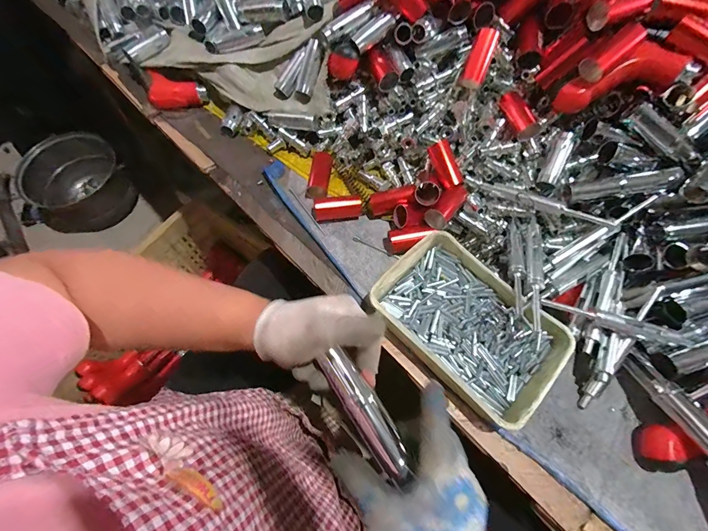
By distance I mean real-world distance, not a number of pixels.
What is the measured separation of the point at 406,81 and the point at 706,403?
515 millimetres

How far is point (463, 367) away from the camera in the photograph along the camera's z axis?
38.3cm

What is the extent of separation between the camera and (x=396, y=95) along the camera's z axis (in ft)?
1.572

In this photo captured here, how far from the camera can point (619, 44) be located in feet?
1.272

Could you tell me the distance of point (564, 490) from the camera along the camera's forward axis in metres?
0.347

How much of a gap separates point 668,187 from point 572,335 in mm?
215

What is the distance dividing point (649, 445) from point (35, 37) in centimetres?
164.5

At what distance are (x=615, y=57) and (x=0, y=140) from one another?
1.733 m

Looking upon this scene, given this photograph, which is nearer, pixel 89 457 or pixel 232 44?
pixel 89 457

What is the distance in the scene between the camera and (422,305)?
406 mm

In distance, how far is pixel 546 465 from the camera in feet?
1.165

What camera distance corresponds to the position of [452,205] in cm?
43.0

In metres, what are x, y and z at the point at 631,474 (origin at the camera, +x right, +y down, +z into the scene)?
(0.290, 0.219, 0.356)

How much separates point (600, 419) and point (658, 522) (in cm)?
9.8

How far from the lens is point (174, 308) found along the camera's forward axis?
30.2 cm

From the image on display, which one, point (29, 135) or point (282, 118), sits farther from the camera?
point (29, 135)

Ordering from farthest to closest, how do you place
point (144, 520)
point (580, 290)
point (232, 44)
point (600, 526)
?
point (232, 44)
point (580, 290)
point (600, 526)
point (144, 520)

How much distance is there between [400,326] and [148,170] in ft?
3.536

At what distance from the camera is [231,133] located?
51.4cm

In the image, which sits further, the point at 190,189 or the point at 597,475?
the point at 190,189

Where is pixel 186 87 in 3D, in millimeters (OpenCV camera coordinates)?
(-249, -265, 506)

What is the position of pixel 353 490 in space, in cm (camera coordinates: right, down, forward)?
(-0.1, 17.2, 26.0)

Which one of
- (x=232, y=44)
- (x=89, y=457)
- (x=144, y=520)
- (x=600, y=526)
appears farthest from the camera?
(x=232, y=44)
